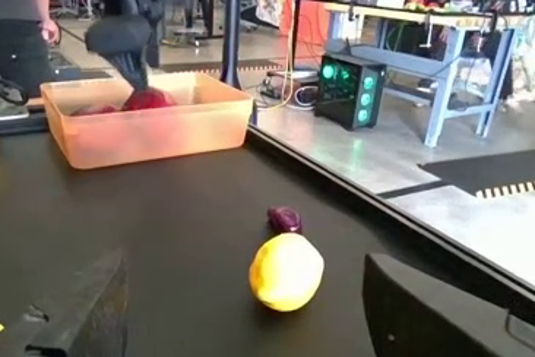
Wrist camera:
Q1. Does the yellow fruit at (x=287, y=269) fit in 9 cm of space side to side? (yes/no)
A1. yes

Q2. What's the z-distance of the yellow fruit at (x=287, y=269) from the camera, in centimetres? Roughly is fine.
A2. 34 cm

